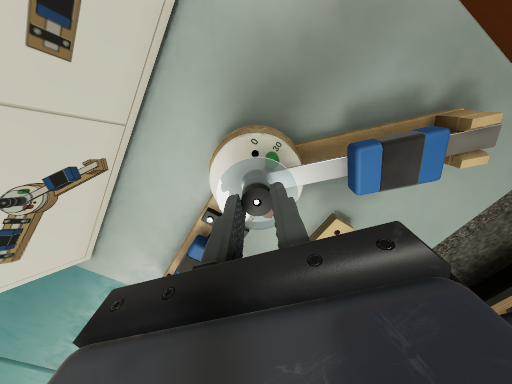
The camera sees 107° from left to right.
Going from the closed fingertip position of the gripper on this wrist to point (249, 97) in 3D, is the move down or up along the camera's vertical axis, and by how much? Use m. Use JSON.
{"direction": "up", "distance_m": 0.097}

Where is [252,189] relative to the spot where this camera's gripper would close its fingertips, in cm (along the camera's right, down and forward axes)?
(-0.4, -0.8, -1.1)

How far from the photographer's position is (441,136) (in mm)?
141

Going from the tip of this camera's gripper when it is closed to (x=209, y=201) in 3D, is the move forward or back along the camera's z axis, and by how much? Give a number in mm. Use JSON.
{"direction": "forward", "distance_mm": 53}

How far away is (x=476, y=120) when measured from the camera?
148 millimetres

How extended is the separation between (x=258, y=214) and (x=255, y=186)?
0.96 inches

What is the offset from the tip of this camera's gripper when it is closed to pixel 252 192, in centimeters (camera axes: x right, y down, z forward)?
(-0.4, -0.5, -1.0)

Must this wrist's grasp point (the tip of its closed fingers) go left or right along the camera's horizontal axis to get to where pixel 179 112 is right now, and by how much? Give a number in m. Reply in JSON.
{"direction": "left", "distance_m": 0.077}

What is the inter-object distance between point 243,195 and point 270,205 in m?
0.023

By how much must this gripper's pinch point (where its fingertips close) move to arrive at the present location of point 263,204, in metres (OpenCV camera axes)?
(0.005, 0.004, -0.005)

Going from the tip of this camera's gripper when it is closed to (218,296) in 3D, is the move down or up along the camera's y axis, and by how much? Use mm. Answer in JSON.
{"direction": "down", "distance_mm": 26}

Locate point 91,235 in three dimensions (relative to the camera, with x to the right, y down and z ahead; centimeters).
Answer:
(-20.9, 5.5, 24.0)

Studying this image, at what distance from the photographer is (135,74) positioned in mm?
160

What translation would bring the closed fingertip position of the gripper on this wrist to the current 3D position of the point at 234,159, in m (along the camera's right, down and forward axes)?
(-0.021, -0.036, 0.018)

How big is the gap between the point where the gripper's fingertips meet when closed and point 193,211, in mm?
116

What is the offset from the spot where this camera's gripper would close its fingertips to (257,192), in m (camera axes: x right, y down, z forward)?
(0.000, -0.005, -0.010)

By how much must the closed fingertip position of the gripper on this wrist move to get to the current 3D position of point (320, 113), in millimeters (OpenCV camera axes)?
(63, -84, 32)

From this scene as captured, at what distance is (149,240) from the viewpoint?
0.259 m

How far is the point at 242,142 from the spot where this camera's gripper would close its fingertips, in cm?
5.2

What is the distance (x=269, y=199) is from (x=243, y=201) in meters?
0.021
